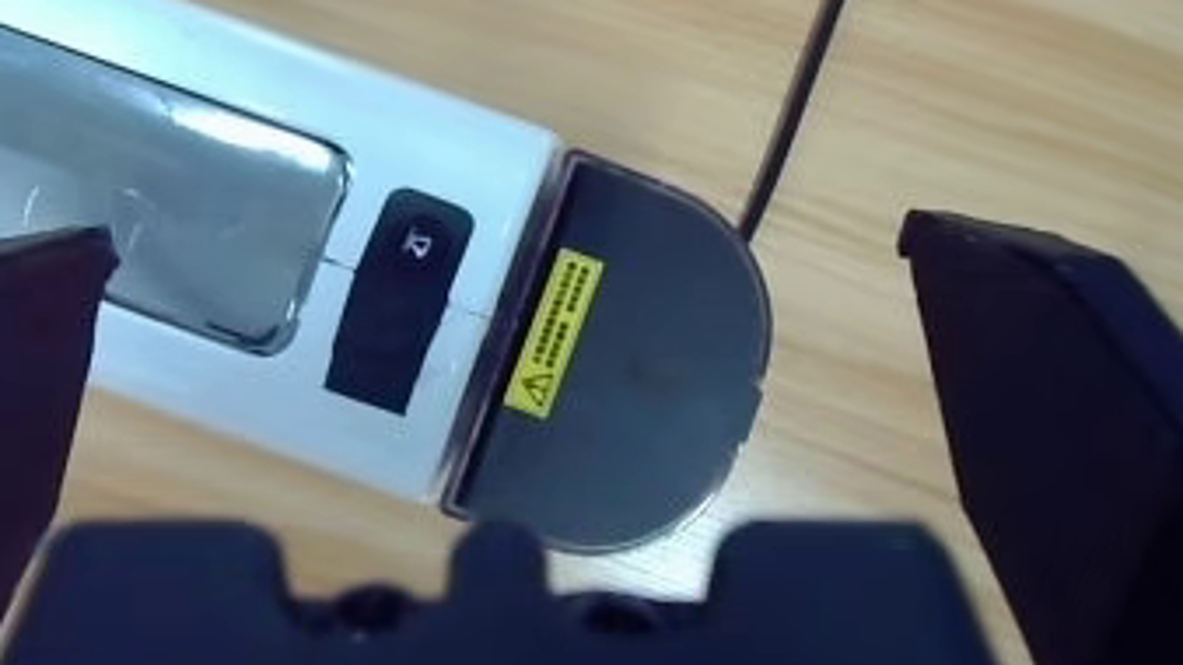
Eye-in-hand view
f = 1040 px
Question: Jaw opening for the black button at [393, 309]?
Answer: 1.9 centimeters

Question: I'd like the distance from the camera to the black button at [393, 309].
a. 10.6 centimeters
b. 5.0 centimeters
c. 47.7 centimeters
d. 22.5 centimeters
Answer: d

